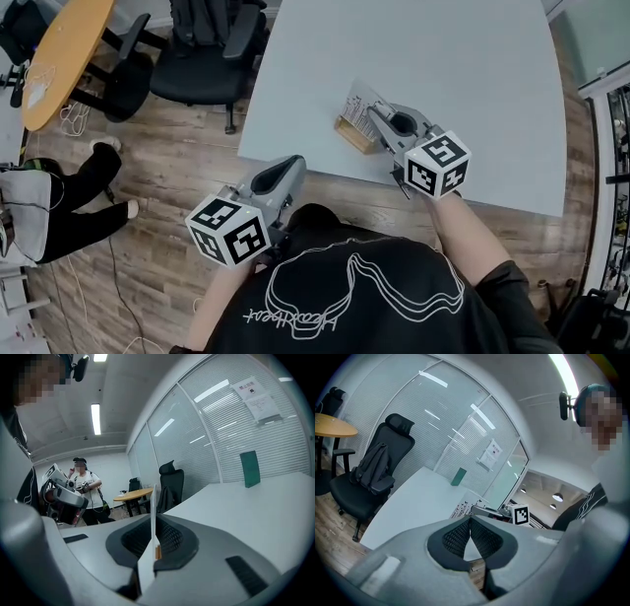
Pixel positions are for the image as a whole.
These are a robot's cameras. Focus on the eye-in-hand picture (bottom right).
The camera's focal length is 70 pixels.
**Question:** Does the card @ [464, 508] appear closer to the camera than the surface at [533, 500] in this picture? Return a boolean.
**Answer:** true

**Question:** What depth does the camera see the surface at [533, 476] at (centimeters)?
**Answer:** 366.6 centimeters

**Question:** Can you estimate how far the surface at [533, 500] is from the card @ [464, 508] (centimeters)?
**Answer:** 595.2 centimeters

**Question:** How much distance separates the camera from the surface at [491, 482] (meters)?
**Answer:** 1.514 meters

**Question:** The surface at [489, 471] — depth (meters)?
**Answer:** 1.393 meters

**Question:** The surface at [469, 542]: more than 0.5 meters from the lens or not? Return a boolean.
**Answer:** false

